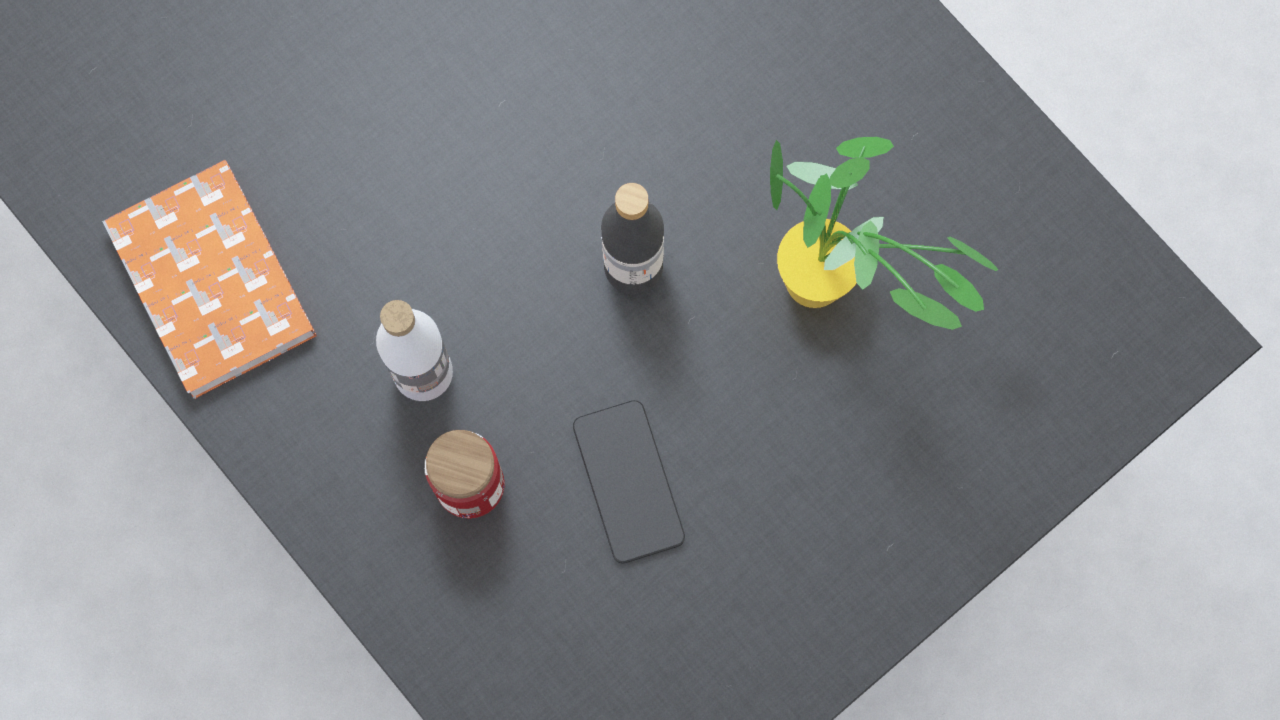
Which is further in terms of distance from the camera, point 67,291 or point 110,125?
point 67,291

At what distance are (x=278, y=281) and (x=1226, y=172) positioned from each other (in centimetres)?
146.8

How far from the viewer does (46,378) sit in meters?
2.956

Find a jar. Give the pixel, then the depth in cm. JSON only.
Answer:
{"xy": [464, 473], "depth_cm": 202.0}

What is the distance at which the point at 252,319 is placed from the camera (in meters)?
2.153

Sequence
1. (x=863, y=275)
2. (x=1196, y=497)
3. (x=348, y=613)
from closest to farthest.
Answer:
(x=863, y=275) < (x=348, y=613) < (x=1196, y=497)

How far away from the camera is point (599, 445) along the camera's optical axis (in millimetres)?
2144

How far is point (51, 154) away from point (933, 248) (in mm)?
909

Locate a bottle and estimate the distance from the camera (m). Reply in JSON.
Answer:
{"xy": [632, 241], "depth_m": 2.029}

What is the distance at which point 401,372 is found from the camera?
2037 millimetres

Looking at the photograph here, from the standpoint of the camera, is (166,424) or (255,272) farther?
(166,424)

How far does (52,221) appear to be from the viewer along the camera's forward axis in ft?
7.237

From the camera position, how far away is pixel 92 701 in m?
2.858

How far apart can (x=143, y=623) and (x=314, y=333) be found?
876mm

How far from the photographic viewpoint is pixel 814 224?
6.543ft

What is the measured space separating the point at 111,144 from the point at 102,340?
79.3 centimetres

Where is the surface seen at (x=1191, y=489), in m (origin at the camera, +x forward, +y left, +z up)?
(2.916, -0.744, -0.175)

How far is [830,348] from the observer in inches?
85.56

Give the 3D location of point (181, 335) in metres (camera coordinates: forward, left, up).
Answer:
(2.149, 0.456, 0.024)
